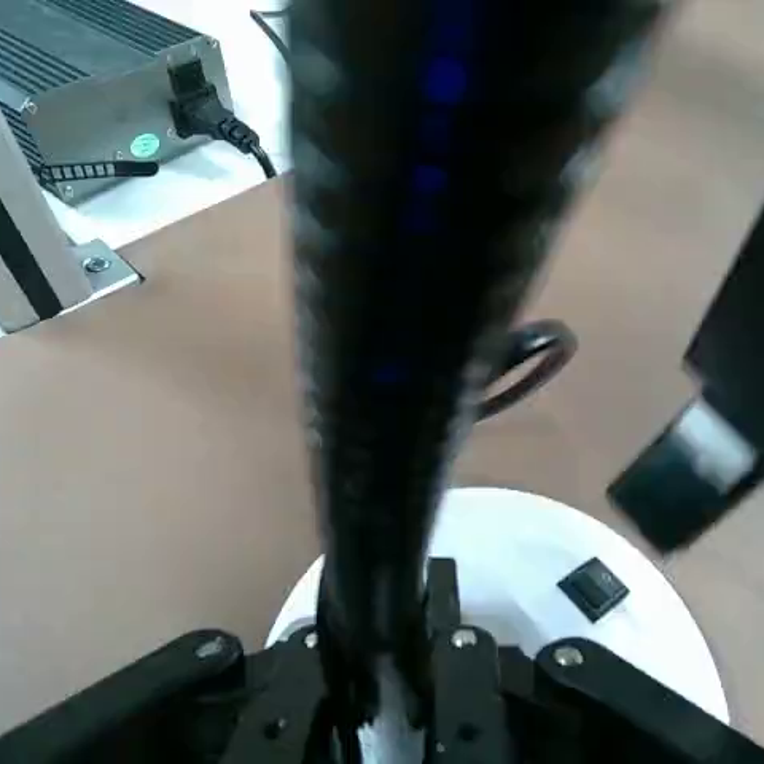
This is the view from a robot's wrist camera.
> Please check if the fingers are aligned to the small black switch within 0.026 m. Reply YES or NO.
NO
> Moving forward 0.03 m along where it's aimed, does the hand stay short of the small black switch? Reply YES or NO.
YES
